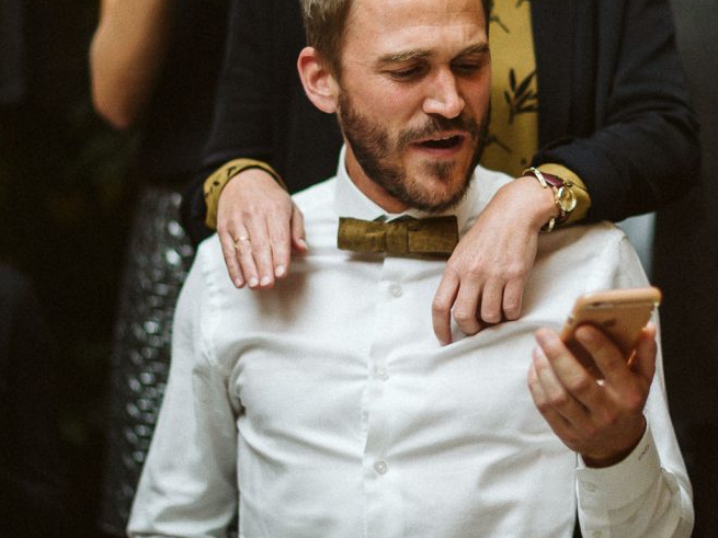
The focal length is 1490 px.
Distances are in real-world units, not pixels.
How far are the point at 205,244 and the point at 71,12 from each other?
1129 mm

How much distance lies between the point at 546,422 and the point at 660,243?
2.35 feet

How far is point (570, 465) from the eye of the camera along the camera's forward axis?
1777 mm

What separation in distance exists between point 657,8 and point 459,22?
1.27 ft

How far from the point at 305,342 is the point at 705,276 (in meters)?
0.74

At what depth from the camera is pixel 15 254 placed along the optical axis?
3.49 metres

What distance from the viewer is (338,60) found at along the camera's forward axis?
1820 millimetres

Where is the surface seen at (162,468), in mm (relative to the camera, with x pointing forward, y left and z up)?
(1989, 258, -263)

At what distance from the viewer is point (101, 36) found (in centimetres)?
247

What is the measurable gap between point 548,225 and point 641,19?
0.40m

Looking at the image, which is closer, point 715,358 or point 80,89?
point 715,358

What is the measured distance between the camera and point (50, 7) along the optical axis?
2851mm

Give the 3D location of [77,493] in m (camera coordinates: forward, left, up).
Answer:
(3.51, 0.65, -0.52)

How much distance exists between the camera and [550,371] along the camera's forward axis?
1500 millimetres

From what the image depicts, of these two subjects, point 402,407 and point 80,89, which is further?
point 80,89

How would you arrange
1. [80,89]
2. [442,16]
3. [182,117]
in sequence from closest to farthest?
[442,16]
[182,117]
[80,89]

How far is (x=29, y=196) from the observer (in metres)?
3.49

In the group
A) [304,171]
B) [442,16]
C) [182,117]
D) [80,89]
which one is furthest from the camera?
[80,89]

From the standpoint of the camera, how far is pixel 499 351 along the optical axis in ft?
5.88

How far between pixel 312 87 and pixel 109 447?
101 centimetres

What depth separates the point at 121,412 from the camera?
257 centimetres

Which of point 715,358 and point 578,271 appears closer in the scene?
point 578,271

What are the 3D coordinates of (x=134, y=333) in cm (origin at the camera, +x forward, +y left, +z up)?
(254, 38, -11)
